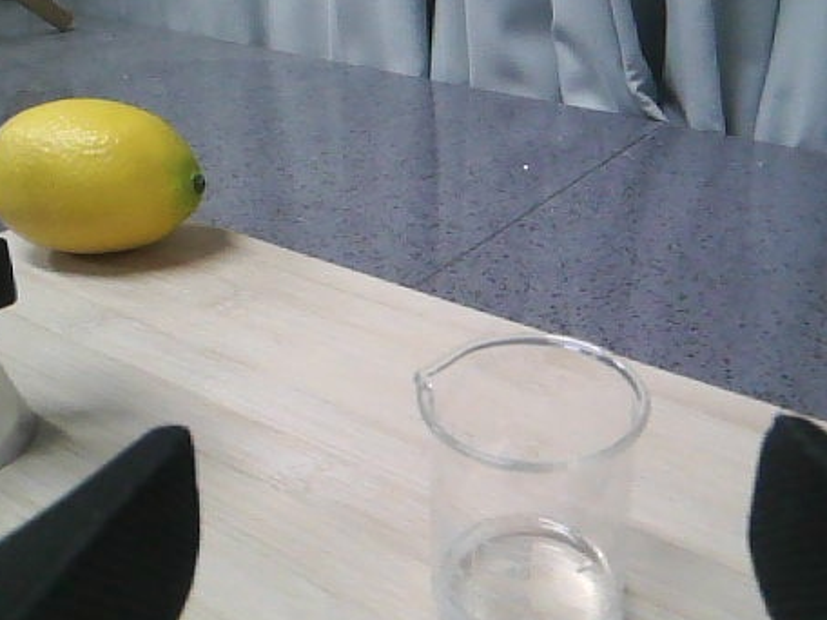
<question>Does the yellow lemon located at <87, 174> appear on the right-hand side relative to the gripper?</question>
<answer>No.</answer>
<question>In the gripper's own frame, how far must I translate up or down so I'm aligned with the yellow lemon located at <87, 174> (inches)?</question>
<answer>Down 1.0 inches.</answer>
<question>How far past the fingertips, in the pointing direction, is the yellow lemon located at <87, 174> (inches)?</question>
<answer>9.1 inches.</answer>
